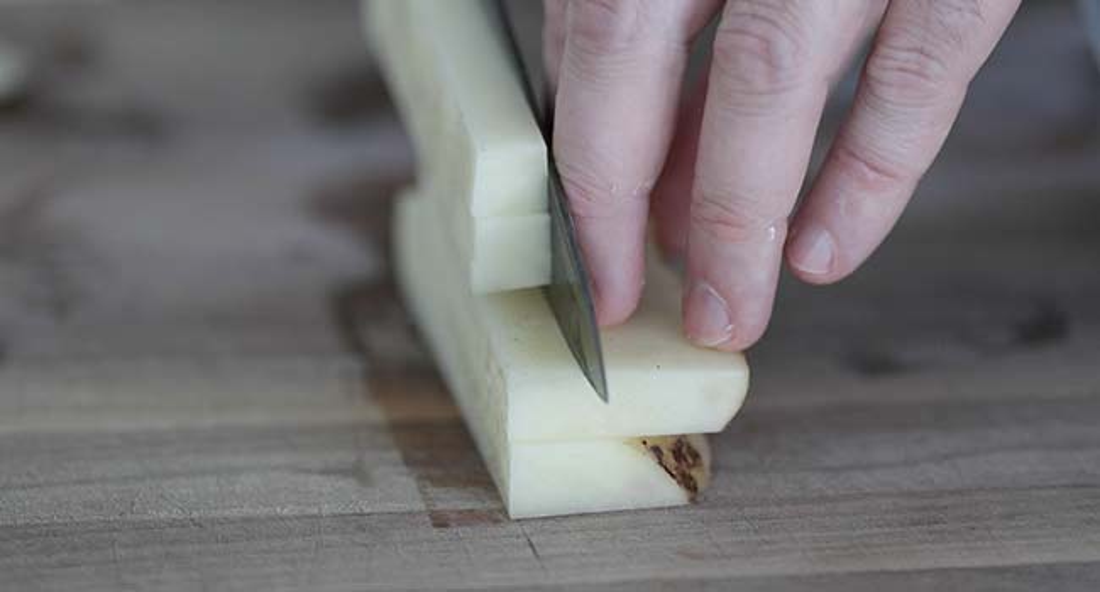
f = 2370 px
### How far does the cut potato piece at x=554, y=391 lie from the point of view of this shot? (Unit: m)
0.434 meters

